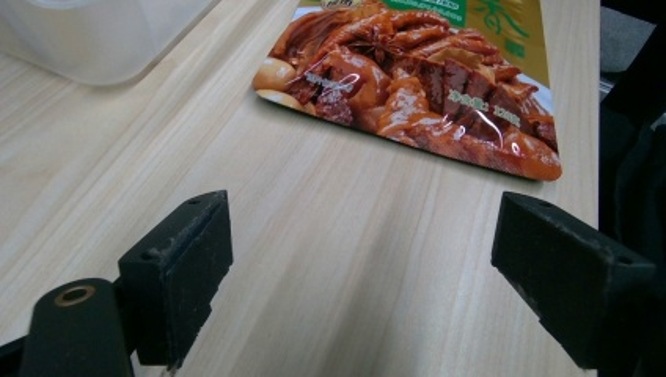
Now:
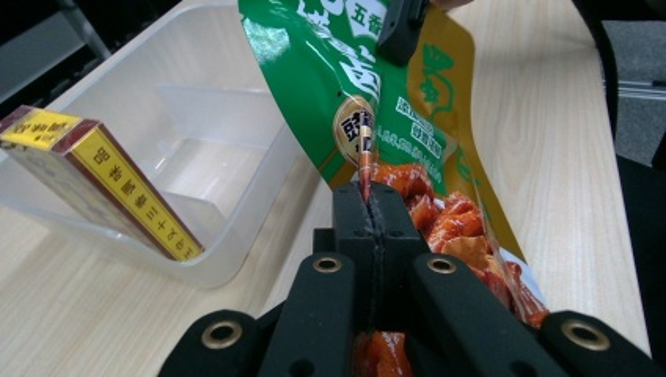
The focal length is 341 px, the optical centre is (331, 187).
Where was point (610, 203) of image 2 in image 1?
[587, 97]
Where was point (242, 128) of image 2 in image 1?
out of view
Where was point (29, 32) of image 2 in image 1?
out of view
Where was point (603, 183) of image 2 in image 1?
[584, 78]
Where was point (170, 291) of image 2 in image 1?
[31, 83]
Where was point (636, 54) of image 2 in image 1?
hidden
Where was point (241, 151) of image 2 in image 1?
out of view
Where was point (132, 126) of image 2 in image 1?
out of view
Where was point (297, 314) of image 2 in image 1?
on the gripper
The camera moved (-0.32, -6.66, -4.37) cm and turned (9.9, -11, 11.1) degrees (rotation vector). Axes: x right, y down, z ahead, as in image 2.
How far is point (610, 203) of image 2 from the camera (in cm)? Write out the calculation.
In image 1: (587, 97)
Lens distortion: small
Without the rotation = (587, 97) rotated by (-9.9, 11, -11.1) degrees = (670, 87)
Shift in y = 87 - 203 = -116 px
Pixels from centre = 87 - 187 = -100 px
Depth = (focal length × move down - pixels from centre × move ahead) / shift = (341 × (-6.66) - (-100) × (-4.37)) / (-116) = (-2271.06 - 437) / (-116) = -2708.06 / (-116) = 23.3 cm
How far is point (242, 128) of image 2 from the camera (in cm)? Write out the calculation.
In image 1: out of view, so can't triangulate
Depth ≈ 30.5 cm
